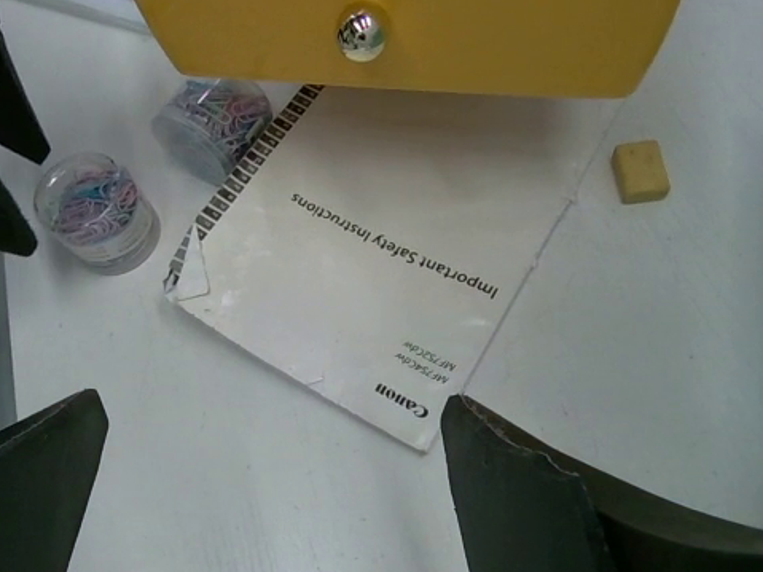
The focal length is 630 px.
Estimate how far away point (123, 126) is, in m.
0.45
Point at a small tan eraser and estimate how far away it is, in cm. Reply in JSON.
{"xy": [639, 168], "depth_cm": 33.8}
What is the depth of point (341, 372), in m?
0.34
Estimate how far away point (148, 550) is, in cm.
33.0
